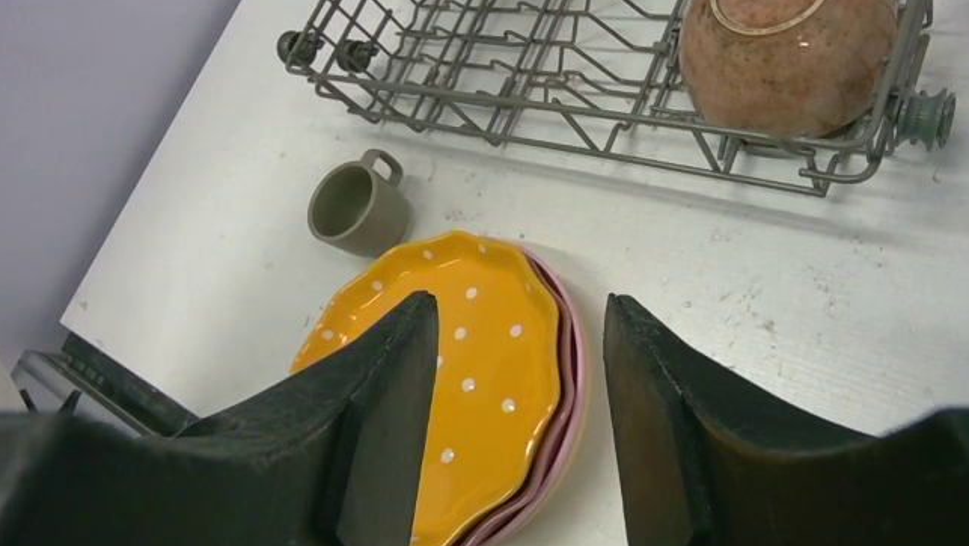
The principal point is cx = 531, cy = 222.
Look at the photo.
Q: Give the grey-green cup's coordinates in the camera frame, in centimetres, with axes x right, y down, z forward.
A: (-15.4, -0.2, 52.2)
